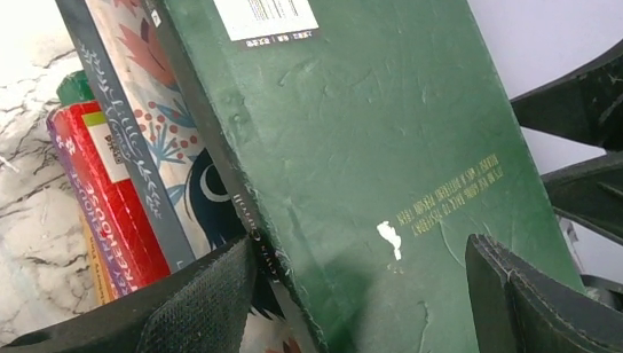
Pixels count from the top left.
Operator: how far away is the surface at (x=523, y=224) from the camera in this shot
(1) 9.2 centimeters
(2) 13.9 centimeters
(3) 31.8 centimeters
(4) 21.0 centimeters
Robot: 4
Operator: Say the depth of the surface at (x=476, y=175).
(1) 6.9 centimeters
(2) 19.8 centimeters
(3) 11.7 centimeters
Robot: 2
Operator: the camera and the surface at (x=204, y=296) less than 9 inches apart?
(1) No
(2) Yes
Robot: 2
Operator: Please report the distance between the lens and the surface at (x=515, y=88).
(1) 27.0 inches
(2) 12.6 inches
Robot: 1
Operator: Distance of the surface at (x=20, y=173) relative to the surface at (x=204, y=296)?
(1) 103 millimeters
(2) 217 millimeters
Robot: 2
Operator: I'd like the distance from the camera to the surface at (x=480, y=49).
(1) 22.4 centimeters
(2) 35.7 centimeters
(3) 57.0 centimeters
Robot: 1
